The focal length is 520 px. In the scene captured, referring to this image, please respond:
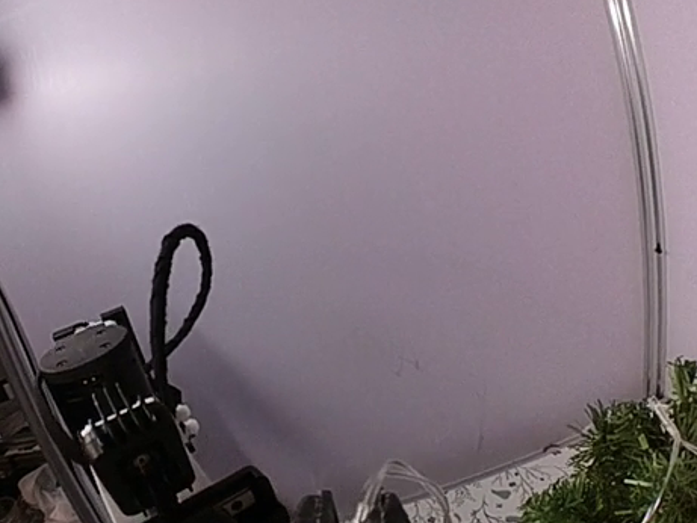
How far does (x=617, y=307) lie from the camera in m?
0.795

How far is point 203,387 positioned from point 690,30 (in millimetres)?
859

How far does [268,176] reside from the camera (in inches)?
26.09

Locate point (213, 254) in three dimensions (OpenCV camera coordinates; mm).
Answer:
(-180, -9, 676)

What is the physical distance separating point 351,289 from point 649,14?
60.9cm

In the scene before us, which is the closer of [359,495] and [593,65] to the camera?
[593,65]

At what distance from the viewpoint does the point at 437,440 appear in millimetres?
800

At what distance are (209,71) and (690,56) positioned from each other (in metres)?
0.659

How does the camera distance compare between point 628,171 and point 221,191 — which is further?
point 628,171

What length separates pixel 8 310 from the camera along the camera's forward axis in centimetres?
64.2

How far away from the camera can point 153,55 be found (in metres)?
0.602

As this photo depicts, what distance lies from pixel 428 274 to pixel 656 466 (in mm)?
531

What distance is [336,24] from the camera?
628mm

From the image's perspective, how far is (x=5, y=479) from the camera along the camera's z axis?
103.0 centimetres

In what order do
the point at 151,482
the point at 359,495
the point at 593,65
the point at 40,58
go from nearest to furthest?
the point at 151,482 → the point at 40,58 → the point at 593,65 → the point at 359,495

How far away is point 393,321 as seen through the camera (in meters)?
0.737

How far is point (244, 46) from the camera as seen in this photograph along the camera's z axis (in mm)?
618

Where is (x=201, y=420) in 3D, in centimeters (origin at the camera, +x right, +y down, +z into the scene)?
(-22.0, 24.1, 73.1)

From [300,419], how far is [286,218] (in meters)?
0.305

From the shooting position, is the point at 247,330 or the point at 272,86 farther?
the point at 247,330

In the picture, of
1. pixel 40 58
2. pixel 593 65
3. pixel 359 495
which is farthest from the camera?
pixel 359 495

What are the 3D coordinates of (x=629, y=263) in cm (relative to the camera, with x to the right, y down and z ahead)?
(47.2, 0.6, 77.9)

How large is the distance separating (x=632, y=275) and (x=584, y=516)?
25.60 inches
